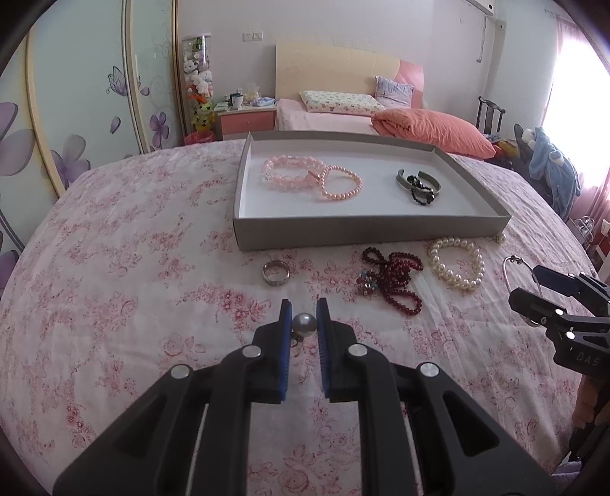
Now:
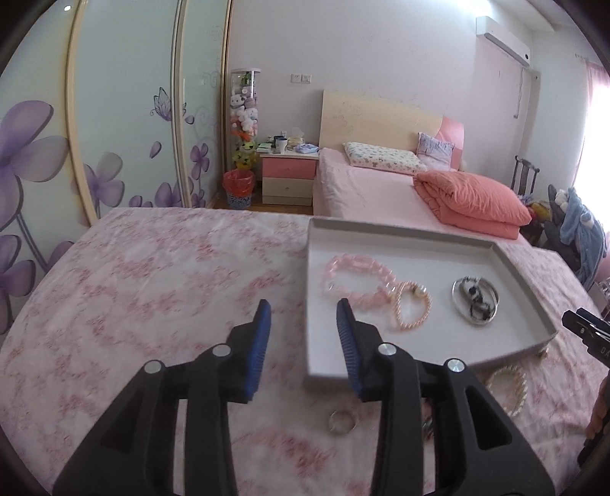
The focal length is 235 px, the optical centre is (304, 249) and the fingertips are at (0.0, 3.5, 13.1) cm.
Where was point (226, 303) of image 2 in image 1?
[178, 202]
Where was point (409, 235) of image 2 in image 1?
[344, 139]
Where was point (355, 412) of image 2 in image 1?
[290, 264]
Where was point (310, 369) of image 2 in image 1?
[239, 216]
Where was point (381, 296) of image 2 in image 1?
[311, 177]
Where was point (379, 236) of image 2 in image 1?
[313, 141]
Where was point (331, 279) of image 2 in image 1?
[265, 171]
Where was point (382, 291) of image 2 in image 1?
[312, 173]
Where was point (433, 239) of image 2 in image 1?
[370, 141]
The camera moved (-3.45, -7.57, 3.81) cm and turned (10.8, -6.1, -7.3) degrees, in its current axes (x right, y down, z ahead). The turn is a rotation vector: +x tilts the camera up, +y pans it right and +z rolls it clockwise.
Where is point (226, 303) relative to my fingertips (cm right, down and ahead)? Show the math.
Match in image 1: (178, 202)
Lens distortion: too large to triangulate
Depth ~ 21.9 cm
Right of the camera ~ -7.7 cm
Down from the camera ~ 5.3 cm
Offset = (right, down, depth) - fingertips = (-7.7, 5.3, 21.9) - (0.0, 3.5, 13.1) = (-7.7, 1.8, 8.8) cm
If I closed now, would that point be between the fingertips? no
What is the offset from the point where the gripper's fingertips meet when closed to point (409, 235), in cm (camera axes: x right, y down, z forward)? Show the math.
Match in image 1: (344, 139)
Lens distortion: too large to triangulate
Depth ~ 30.8 cm
Right of the camera ~ 14.9 cm
Down from the camera ~ -1.9 cm
Offset = (right, down, depth) - fingertips = (14.9, -1.9, 30.8) - (0.0, 3.5, 13.1) = (14.9, -5.4, 17.7) cm
If I closed now, would that point be between the fingertips? no
